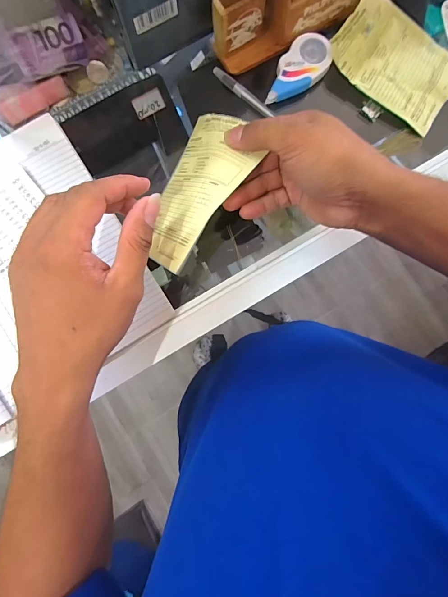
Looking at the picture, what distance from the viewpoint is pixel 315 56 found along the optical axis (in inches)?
13.48

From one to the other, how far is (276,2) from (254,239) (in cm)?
31.6

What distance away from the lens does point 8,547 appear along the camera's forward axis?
258mm

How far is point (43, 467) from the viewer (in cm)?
23.3

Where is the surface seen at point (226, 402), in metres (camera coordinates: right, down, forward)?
(0.003, 0.093, 0.303)

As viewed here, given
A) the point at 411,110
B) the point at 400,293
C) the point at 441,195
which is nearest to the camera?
the point at 441,195

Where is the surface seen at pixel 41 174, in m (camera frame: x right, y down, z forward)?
(-0.189, -0.129, 0.337)

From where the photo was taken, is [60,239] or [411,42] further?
[411,42]

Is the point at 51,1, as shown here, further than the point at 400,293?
No

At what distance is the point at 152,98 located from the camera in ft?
1.353

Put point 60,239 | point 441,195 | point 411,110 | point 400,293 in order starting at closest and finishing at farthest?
point 60,239
point 441,195
point 411,110
point 400,293

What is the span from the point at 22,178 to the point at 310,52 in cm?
33.1

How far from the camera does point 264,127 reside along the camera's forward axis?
0.246 meters

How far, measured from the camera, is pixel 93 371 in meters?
0.229

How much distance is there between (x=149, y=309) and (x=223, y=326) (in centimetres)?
105.9

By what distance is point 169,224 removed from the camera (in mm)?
294

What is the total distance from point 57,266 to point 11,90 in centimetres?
25.7

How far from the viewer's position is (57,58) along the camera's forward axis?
0.939 ft

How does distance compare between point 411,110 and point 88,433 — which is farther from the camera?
point 411,110

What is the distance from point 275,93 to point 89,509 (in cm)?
43.0

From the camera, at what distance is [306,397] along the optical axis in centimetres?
26.7

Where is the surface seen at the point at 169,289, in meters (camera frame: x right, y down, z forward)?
(-0.092, -0.016, 0.561)

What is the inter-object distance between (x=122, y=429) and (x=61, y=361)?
126.6 centimetres
